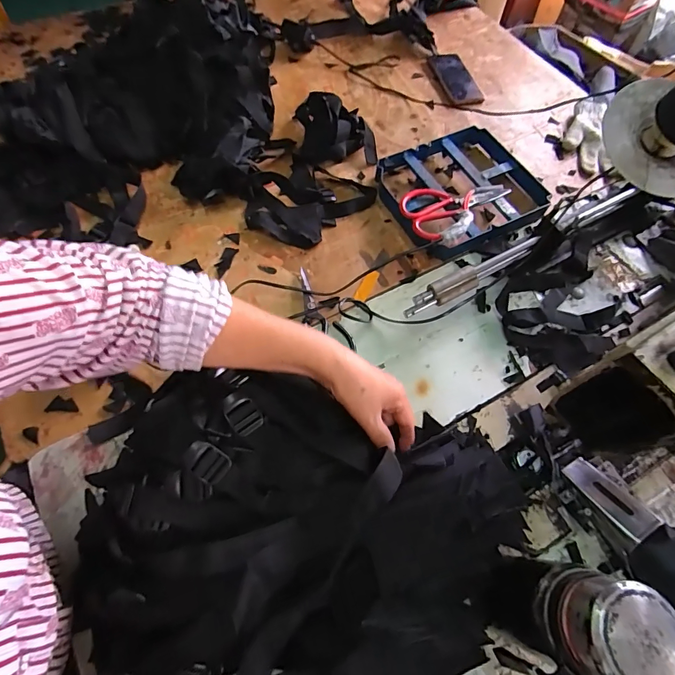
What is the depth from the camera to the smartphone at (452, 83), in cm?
89.3
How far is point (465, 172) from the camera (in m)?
0.70
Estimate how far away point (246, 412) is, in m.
0.39
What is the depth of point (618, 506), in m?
0.48
